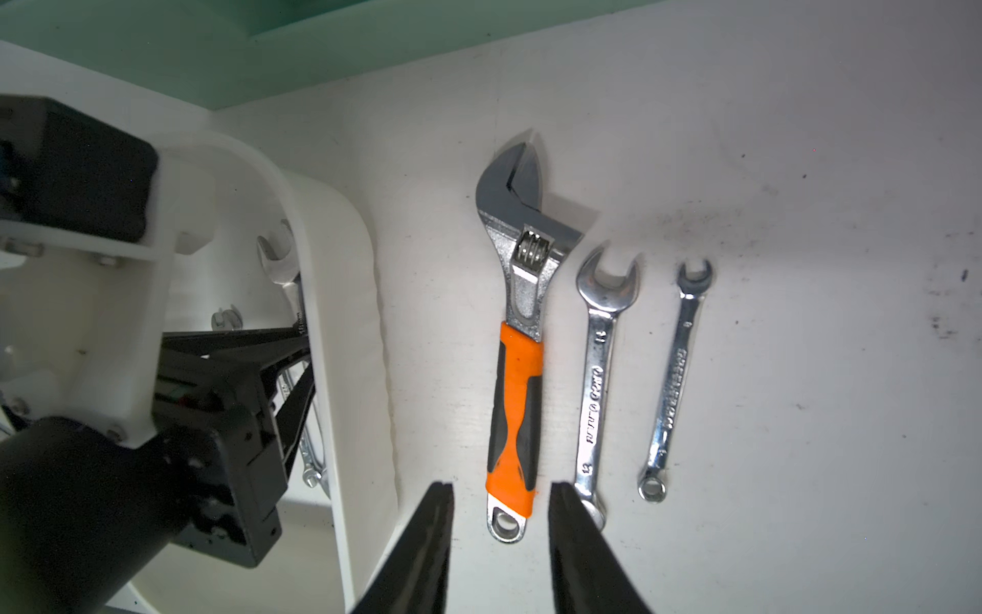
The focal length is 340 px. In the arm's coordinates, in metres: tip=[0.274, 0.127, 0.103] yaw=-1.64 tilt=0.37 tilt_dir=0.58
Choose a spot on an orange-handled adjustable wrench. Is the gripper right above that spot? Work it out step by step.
Orange-handled adjustable wrench: at (518, 394)
Going straight down, the gripper lands at: (531, 382)
Gap right in the image ≈ -0.007 m
Gap up in the image ≈ -0.006 m
Image right, in the arm's axes = (cos(yaw), sin(yaw)) = (cos(-1.64), sin(-1.64)) = (-0.069, -0.998)
Image up, in the arm's axes = (-sin(yaw), cos(yaw)) = (0.998, -0.069)
Move = gap right × image right + gap up × image up = -0.007 × (-0.069, -0.998) + (-0.006) × (0.998, -0.069) = (-0.006, 0.007) m
Goal = tip + move = (0.274, 0.127) + (-0.006, 0.007) = (0.268, 0.134) m
Distance to move = √((-0.006)² + 0.007²) = 0.009 m
Lined up (within 0.02 m)? 0.009 < 0.02, so yes
